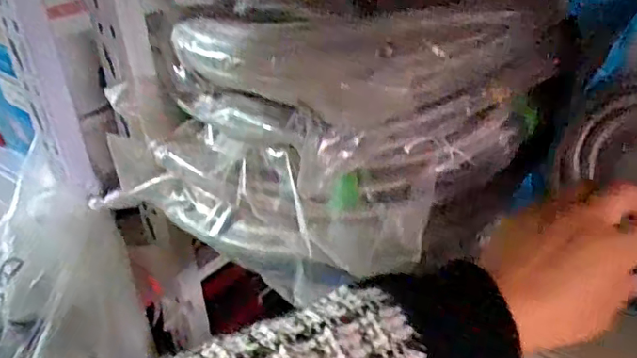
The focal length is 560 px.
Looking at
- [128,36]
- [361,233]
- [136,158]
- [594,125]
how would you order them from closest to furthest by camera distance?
[361,233]
[594,125]
[128,36]
[136,158]

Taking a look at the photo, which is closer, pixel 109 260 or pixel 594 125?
pixel 594 125

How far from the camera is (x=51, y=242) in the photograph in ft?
1.840

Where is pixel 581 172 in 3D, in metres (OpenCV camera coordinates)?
(0.203, -0.005, 0.414)

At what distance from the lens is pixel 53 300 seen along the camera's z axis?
0.547m

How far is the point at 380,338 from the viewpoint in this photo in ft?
0.890

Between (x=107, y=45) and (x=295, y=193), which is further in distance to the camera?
(x=107, y=45)

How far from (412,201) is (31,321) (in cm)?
38.8

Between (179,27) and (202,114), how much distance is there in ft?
0.239

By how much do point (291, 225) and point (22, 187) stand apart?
0.343 meters

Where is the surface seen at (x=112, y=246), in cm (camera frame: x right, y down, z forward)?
(-20.8, 6.8, 58.4)

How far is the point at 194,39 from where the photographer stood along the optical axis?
43.1cm

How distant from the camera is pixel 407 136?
0.401 m

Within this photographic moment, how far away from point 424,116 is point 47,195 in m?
0.385

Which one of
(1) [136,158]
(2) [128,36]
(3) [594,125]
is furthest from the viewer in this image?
(1) [136,158]

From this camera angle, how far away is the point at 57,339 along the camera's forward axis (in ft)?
1.807

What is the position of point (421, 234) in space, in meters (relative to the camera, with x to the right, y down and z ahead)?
(0.070, 0.037, 0.374)

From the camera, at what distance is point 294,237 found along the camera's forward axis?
1.273ft

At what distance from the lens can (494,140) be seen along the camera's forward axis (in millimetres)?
439

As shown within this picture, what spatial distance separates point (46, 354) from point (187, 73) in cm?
30.1

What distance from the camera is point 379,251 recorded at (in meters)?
0.367

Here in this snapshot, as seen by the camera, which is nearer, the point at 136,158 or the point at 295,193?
the point at 295,193

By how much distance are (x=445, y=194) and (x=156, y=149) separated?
238mm
